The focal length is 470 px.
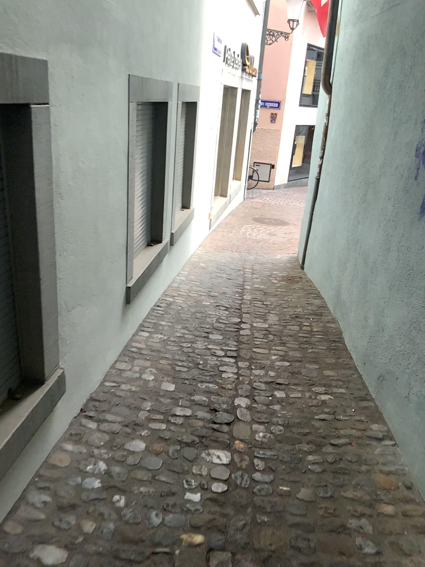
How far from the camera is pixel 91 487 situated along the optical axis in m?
2.06

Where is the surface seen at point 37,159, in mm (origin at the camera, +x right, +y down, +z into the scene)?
(-660, -447, 1789)

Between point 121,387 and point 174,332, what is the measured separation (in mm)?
907

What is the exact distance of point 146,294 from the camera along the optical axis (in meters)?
3.89

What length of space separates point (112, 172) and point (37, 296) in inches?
40.2

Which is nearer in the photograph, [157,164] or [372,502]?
[372,502]

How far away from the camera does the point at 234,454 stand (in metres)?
2.39

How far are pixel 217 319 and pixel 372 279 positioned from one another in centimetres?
137

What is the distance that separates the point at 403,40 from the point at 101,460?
3.07 m

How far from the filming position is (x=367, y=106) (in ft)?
12.4

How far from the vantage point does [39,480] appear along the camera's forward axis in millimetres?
2049

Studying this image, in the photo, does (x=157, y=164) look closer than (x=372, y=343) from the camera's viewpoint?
No

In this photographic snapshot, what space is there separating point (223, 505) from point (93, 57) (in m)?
2.10

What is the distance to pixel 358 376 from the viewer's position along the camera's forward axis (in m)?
3.20

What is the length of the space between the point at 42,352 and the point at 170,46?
2729 mm

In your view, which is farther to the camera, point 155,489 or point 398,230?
point 398,230

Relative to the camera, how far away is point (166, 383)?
2.95 meters

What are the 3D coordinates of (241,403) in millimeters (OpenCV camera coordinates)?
(178, 755, 2832)

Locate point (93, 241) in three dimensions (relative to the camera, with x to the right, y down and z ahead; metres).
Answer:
(-0.63, -0.19, 2.50)

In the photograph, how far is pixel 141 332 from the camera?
3.61 meters

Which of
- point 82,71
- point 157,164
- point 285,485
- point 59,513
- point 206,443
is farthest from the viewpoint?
point 157,164

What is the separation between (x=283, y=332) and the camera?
12.8ft

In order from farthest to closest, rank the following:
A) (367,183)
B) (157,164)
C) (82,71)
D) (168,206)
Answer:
(168,206) → (157,164) → (367,183) → (82,71)
